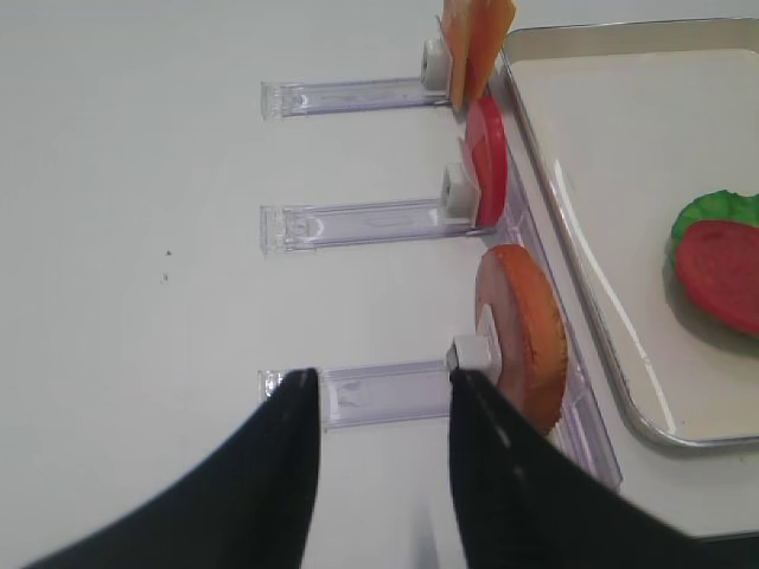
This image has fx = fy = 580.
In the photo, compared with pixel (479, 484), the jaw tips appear higher.
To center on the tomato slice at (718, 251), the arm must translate right.
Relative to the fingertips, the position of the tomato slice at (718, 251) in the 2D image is higher.
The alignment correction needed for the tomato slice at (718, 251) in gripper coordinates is 8.2in right and 2.2in down.
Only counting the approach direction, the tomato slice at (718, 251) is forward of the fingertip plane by 9.1in.
